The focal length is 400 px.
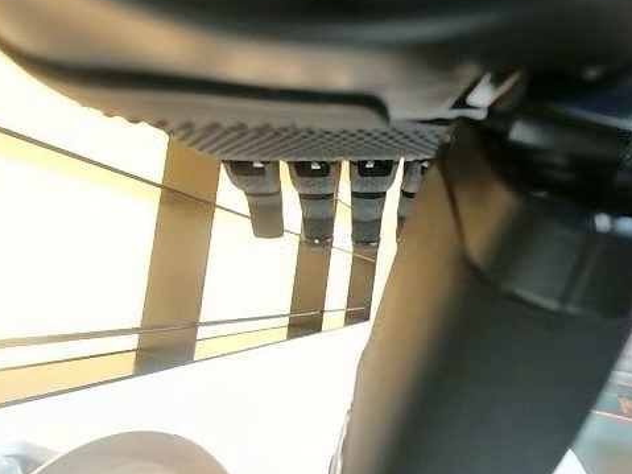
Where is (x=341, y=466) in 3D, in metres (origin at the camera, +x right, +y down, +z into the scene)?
(0.005, 0.048, 0.079)

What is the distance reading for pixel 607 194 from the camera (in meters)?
0.052

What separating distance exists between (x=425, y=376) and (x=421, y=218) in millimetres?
24

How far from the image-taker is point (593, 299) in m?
0.050

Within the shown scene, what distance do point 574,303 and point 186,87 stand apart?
5.9 cm

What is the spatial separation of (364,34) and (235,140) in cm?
3.8

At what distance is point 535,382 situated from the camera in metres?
0.055

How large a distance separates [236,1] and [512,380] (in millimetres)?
60

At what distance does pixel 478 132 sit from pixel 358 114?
0.059 ft

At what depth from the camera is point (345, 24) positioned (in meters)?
0.046

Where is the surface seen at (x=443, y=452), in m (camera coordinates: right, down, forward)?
(0.021, 0.035, 0.061)

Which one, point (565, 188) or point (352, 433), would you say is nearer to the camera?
point (565, 188)

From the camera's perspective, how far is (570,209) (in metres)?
0.048

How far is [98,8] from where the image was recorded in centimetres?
4.8

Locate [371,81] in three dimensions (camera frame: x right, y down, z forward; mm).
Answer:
(7, -20, 54)

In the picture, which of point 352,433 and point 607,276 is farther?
point 352,433

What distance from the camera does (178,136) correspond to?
0.076 m

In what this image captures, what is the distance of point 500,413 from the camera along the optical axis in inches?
2.27

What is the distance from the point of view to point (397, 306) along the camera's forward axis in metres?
0.063

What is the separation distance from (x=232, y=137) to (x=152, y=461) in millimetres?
283
